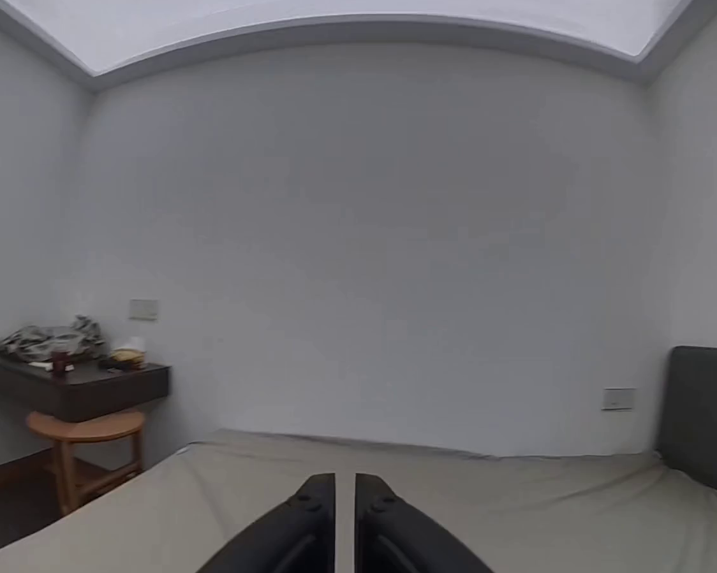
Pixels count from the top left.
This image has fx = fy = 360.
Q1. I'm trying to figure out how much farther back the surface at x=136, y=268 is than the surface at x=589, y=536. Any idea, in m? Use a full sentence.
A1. Compared with the surface at x=589, y=536, the surface at x=136, y=268 is farther from the lens by 0.92 meters.

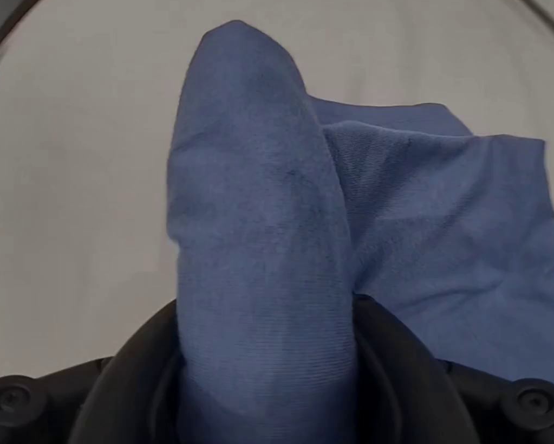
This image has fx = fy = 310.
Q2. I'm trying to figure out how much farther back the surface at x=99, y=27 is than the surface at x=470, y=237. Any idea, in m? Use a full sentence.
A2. Compared with the surface at x=470, y=237, the surface at x=99, y=27 is farther from the lens by 0.08 meters.

